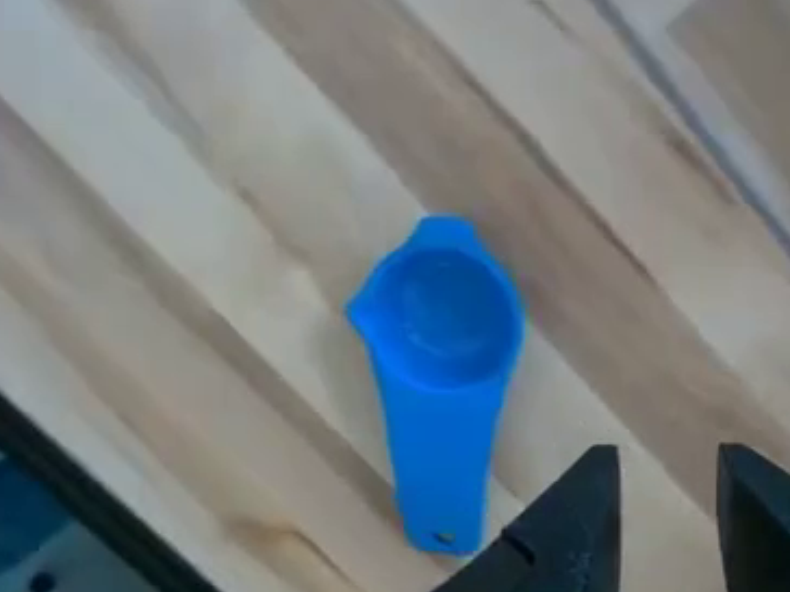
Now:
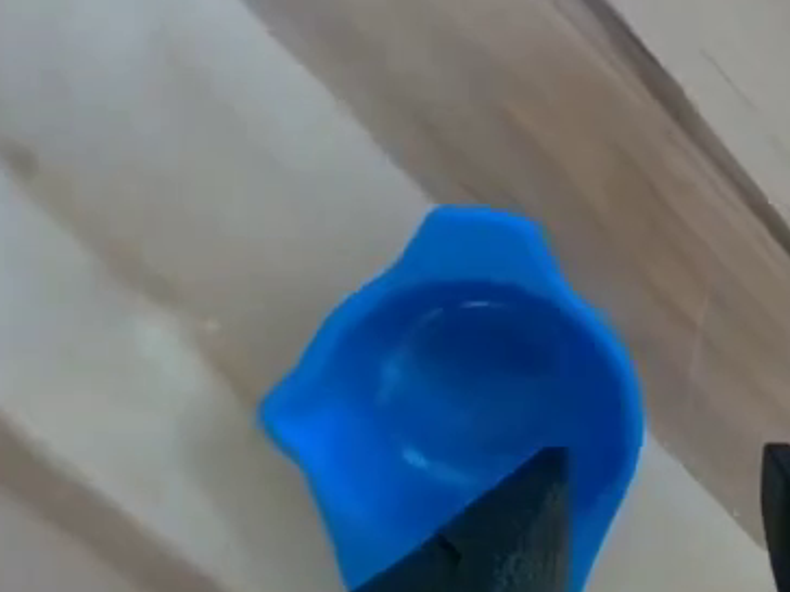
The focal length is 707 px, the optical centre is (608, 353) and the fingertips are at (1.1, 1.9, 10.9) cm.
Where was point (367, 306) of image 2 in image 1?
[395, 263]
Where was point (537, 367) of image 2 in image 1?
[474, 293]
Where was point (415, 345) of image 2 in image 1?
[415, 281]
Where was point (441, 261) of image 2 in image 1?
[430, 241]
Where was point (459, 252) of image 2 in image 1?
[432, 232]
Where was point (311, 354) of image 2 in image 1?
[368, 287]
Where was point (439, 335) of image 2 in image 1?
[426, 276]
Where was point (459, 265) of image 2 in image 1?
[438, 244]
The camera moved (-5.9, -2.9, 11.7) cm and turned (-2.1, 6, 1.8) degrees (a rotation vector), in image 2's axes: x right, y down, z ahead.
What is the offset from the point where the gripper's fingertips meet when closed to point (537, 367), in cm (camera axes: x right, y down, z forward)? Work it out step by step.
Match in image 1: (474, 293)
Lens distortion: small
With the camera's turn undone = (474, 293) rotated by (2.1, -6, -1.8) degrees = (392, 270)
Parallax in x = 392 - 537 = -145 px
Pixels from centre = 392 - 608 = -216 px
Depth = (focal length · move right - pixels from centre · move ahead) / parallax = (707 · (-5.9) - (-216) · 11.7) / (-145) = (-4171.3 - (-2527.2)) / (-145) = -1644.1 / (-145) = 11.3 cm
Right of the camera = (x - centre x) · depth / focal length = (537 - 608) · 11.3 / 707 = -1.1 cm
Down from the camera = (y - centre y) · depth / focal length = (367 - 353) · 11.3 / 707 = 0.2 cm
Offset = (right, down, depth) - fingertips = (-1.1, 0.2, 11.3) - (1.1, 1.9, 10.9) = (-2.2, -1.7, 0.4) cm
Between the fingers? maybe
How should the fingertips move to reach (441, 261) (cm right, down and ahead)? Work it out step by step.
Match in image 1: (430, 241)
Lens distortion: small
With the camera's turn undone = (430, 241) rotated by (2.1, -6, -1.8) degrees = (343, 217)
Parallax in x = 343 - 441 = -98 px
Pixels from centre = 343 - 608 = -265 px
Depth = (focal length · move right - pixels from centre · move ahead) / parallax = (707 · (-5.9) - (-265) · 11.7) / (-98) = (-4171.3 - (-3100.5)) / (-98) = -1070.8 / (-98) = 10.9 cm
Right of the camera = (x - centre x) · depth / focal length = (441 - 608) · 10.9 / 707 = -2.6 cm
Down from the camera = (y - centre y) · depth / focal length = (261 - 353) · 10.9 / 707 = -1.4 cm
Offset = (right, down, depth) - fingertips = (-2.6, -1.4, 10.9) - (1.1, 1.9, 10.9) = (-3.7, -3.3, 0.0) cm
Between the fingers? no
